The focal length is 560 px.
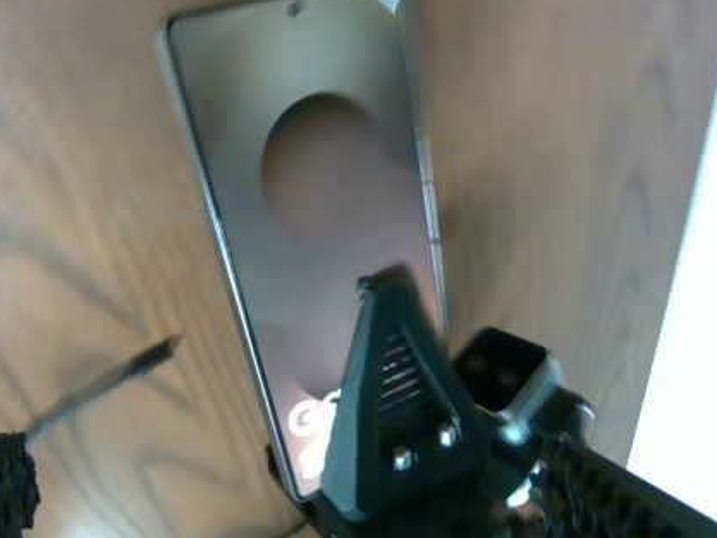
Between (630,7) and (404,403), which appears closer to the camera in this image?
(404,403)

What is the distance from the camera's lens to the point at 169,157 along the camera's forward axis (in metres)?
0.273

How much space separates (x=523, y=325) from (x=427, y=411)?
14.90 inches

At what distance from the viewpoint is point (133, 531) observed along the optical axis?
1.304 ft

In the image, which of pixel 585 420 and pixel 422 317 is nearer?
pixel 422 317

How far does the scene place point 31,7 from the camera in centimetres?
21.1

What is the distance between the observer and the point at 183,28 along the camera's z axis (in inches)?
5.26

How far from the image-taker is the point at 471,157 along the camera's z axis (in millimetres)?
395

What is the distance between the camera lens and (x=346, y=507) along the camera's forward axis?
187 millimetres

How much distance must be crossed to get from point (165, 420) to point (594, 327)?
18.95 inches

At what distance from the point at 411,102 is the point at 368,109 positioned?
17 mm

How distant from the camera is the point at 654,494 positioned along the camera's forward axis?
0.079m

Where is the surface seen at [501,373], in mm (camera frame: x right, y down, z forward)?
(62, 46, 253)

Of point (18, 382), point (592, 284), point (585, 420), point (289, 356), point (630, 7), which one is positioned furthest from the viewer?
point (592, 284)

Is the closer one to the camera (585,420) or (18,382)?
(585,420)

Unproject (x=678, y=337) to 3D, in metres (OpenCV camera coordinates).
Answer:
(0.401, 0.087, 0.746)

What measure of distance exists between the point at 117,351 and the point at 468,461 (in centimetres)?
20.8

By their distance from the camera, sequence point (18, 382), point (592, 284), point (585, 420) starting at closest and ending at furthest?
point (585, 420) → point (18, 382) → point (592, 284)

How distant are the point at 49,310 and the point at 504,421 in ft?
0.751

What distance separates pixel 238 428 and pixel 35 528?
0.148m

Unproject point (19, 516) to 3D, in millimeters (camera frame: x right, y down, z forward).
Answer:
(-59, 43, 90)

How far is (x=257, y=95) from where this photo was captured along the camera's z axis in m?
0.149

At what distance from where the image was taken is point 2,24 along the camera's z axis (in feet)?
0.682
